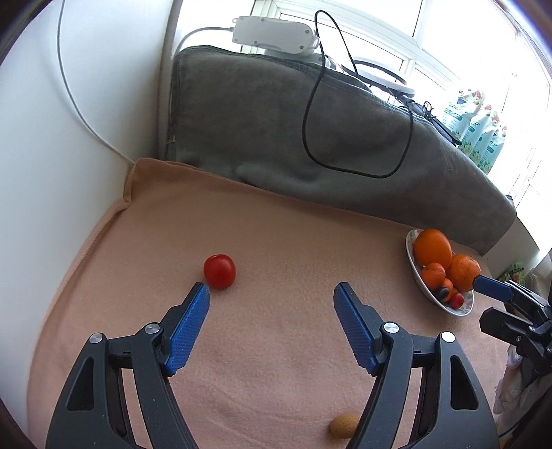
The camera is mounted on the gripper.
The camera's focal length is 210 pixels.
Prompt: Please tell me the depth of the spot at pixel [275, 369] as seen from the camera. Answer in centimetres. A rough figure will do. Number only.
Response: 15

Prompt: how far is the spot at pixel [162, 142] from the spot at pixel [275, 369] in real life
Answer in centimetres. A rough figure will do. Number only.
Response: 32

Prompt: Find the distance between the spot at pixel [297, 134] and the spot at pixel [444, 262]. Answer in centimetres. A rough figure will do. Number only.
Response: 29

Prompt: What's the camera depth reading for the spot at pixel [157, 320]? Answer in centimetres. A rough figure will do. Number only.
Response: 15

Prompt: The spot at pixel [344, 354] is how far from the spot at pixel [157, 320]? Answer in centimetres. A rough figure will do. Number only.
Response: 17

Prompt: Give me the range from the camera to the spot at pixel [344, 354]. Answer in centimetres. A rough figure will do. Number only.
Response: 17

